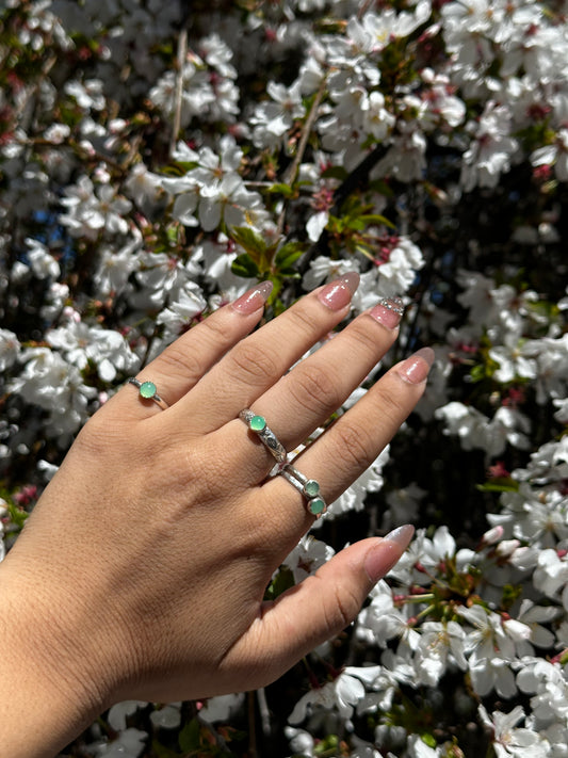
point-to-point distance the silver ring located at <263, 433>–the green gemstone ring located at <306, 489> (centimeters):
2.2
straight-line distance the point at <164, 557> to the point at <201, 632> (centimeters):
2.5
viewer distance to the point at <272, 627> (centimeters):
30.3
sensor-to-silver ring located at <263, 433> distance (centimeters):
31.0
the green gemstone ring located at <306, 489> depth estimate (centimeters):
30.9
the point at <301, 468> depth (centimeters):
31.6
estimated depth of the point at <201, 632> (centimeters):
29.4
